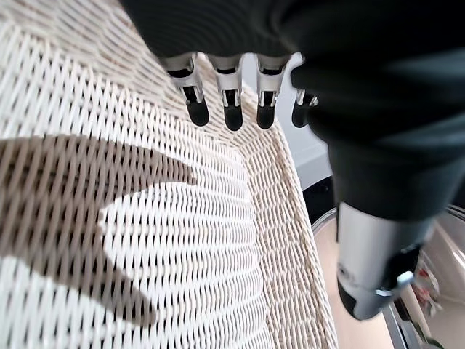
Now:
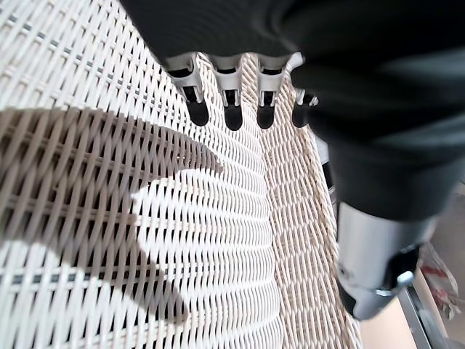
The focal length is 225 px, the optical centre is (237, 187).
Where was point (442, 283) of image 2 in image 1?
[424, 283]
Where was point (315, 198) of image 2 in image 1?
[301, 244]
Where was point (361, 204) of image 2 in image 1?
on the gripper
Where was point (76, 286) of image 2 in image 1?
out of view
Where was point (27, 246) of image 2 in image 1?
out of view
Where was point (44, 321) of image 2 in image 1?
out of view
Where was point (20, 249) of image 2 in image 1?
out of view
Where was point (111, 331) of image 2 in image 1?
out of view
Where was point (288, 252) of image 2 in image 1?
[277, 298]
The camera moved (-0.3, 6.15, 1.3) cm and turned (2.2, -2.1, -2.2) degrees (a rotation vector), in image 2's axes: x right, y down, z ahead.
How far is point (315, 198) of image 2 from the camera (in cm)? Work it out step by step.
Same point in image 1: (301, 244)
Lens distortion: small
With the camera's turn undone = (301, 244) rotated by (-2.2, 2.1, 2.2) degrees = (308, 257)
Parallax in y = 257 - 198 = 59 px
Pixels from centre = 257 - 187 = 70 px
Depth = (focal length * move down - pixels from centre * move ahead) / parallax = (225 * 6.15 - 70 * 1.3) / 59 = (1383.75 - 91) / 59 = 1292.75 / 59 = 21.9 cm
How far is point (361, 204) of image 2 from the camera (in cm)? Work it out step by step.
Same point in image 1: it moves with the camera, so can't triangulate
Depth ≈ 6.4 cm
